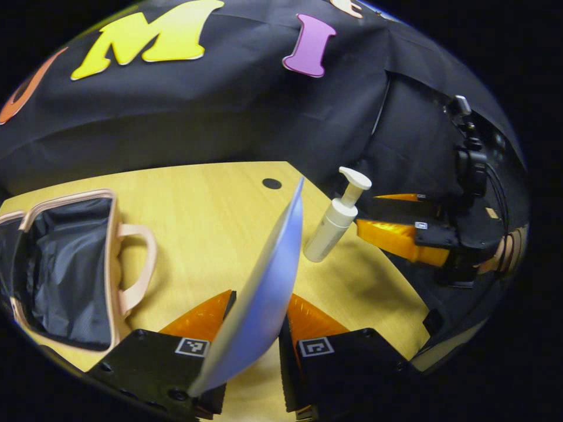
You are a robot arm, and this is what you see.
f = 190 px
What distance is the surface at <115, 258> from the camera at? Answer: roughly 17.0 centimetres
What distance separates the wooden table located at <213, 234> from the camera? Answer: roughly 31.8 centimetres
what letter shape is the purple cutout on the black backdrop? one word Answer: I
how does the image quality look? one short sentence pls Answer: The view has strong fisheye distortion with dark corners, but the scene is lit well enough to make things out.
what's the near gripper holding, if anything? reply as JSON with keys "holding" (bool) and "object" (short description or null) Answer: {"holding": true, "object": "thin, flat light-blue item"}
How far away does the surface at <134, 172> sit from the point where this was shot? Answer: roughly 36.6 centimetres
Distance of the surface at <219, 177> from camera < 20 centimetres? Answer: no
